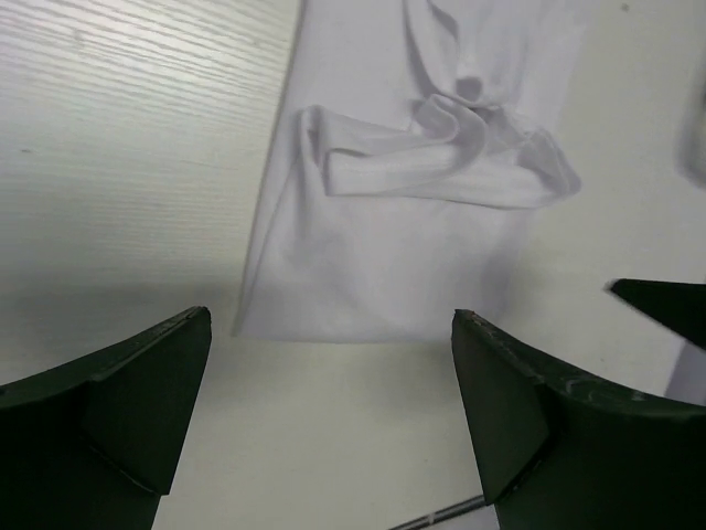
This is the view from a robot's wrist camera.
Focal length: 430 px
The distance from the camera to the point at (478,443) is 11.9 centimetres.
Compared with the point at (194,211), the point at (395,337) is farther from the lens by 10.4 centimetres.
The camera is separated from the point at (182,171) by 21.8 centimetres.
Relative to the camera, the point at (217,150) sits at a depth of 22.4 centimetres.
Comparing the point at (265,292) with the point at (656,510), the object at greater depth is the point at (265,292).
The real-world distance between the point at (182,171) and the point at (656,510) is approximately 21.9 centimetres.
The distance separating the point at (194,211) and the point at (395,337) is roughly 17.7 centimetres.
